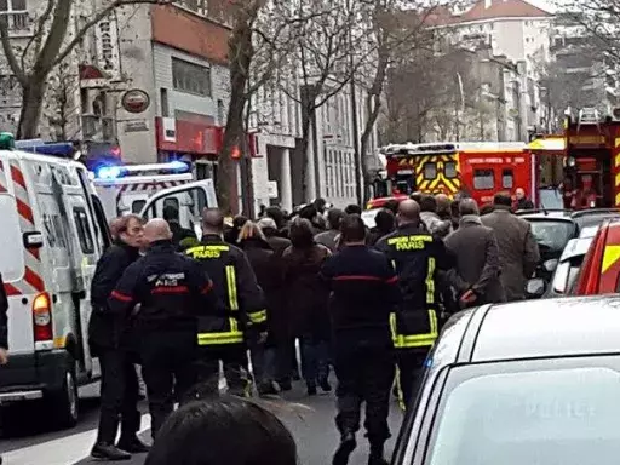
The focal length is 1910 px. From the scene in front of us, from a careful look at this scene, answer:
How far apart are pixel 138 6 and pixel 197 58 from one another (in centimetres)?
827

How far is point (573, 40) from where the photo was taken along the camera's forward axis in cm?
6494

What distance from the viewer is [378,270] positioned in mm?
11894

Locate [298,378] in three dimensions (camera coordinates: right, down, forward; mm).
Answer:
(-117, 1486, 19453)

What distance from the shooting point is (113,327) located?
13.4m

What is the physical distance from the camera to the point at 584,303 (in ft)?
18.9

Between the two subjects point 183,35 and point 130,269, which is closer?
point 130,269

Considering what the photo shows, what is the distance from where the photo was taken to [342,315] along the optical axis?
1185cm

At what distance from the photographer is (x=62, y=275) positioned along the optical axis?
50.6ft

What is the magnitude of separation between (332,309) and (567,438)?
7.15m

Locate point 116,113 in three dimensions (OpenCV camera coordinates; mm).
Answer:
(-5518, -3407, 54522)

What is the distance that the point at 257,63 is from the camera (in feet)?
169

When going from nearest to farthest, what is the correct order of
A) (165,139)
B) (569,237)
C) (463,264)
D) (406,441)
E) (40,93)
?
(406,441), (463,264), (569,237), (40,93), (165,139)

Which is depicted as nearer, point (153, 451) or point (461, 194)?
point (153, 451)

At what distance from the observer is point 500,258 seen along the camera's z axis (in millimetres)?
17060

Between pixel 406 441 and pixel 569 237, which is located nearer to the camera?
pixel 406 441

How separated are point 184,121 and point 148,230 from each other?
48593mm

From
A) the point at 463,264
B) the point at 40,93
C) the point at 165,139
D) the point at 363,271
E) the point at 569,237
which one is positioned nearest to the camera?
the point at 363,271

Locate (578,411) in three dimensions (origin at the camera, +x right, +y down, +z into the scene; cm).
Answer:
(69, 46, 491)

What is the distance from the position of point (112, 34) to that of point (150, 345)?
136 feet

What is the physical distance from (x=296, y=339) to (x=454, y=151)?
81.3 ft

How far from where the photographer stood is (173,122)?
191 feet

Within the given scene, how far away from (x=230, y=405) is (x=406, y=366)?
978cm
